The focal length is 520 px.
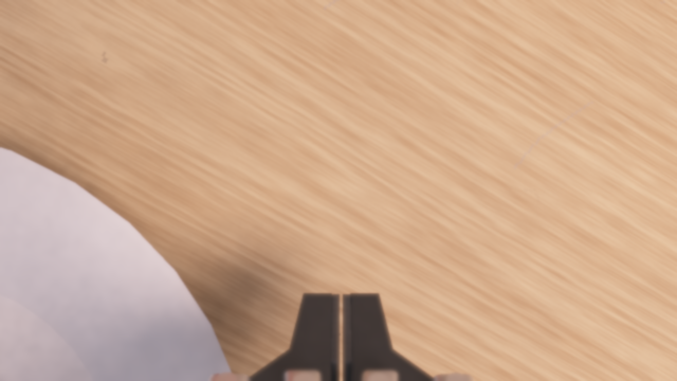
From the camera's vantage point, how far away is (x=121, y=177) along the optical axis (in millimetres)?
161

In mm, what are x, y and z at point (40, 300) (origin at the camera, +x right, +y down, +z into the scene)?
(-89, 33, 154)

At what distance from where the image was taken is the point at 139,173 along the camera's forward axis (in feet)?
0.528

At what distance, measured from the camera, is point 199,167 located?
0.533 ft

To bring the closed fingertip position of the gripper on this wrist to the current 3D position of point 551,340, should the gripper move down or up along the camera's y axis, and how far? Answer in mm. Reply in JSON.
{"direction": "down", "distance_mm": 21}

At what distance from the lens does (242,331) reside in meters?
0.166

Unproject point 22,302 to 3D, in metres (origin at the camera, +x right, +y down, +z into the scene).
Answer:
(-0.095, 0.033, 0.155)

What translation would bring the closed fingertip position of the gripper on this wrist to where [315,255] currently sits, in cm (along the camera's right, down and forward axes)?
(-0.8, -0.9, 4.0)

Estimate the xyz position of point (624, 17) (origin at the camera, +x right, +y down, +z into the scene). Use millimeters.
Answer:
(96, -58, 173)

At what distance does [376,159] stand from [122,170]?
0.080m

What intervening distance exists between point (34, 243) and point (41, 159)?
0.028m

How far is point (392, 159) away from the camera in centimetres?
16.8

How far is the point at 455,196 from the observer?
0.171 metres

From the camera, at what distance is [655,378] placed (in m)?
0.180

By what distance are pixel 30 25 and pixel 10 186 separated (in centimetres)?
5.2

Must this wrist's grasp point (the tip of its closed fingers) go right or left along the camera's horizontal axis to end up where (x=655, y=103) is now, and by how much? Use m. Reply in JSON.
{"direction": "right", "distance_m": 0.107}

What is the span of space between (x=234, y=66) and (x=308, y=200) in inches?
1.90

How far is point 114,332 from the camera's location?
15.2 centimetres

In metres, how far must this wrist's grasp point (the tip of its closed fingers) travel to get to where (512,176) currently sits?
0.081

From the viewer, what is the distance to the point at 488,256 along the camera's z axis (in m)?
0.172

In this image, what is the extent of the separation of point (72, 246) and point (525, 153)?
0.466ft

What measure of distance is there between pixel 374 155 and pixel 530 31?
66 millimetres
